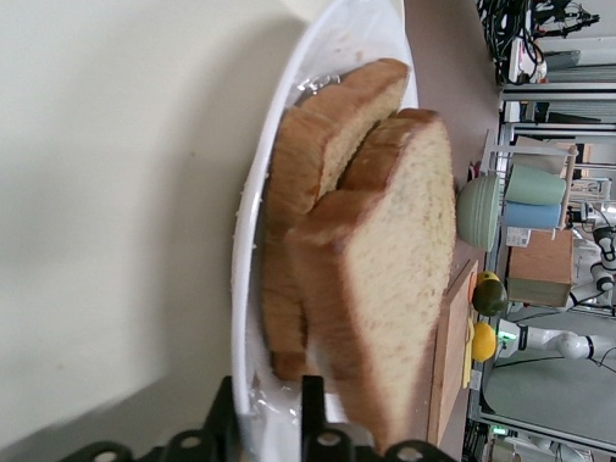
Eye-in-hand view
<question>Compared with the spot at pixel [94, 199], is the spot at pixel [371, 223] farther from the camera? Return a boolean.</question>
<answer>True</answer>
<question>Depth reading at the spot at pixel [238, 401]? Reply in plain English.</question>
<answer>From where the picture was taken, the spot at pixel [238, 401] is about 13.9 centimetres away.</answer>
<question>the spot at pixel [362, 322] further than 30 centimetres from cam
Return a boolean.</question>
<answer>False</answer>
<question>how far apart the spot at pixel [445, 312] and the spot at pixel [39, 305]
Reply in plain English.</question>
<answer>Measured in 3D, the distance from the spot at pixel [445, 312] to the spot at pixel [39, 305] is 65.1 centimetres.</answer>
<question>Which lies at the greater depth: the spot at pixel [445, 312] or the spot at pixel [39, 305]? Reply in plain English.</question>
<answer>Between the spot at pixel [445, 312] and the spot at pixel [39, 305], the greater distance from the camera belongs to the spot at pixel [445, 312].</answer>
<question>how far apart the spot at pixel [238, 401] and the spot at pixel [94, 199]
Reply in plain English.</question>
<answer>The spot at pixel [238, 401] and the spot at pixel [94, 199] sit about 7.2 centimetres from each other.</answer>
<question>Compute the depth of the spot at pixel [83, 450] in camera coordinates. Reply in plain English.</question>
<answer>The depth of the spot at pixel [83, 450] is 11.1 centimetres.</answer>
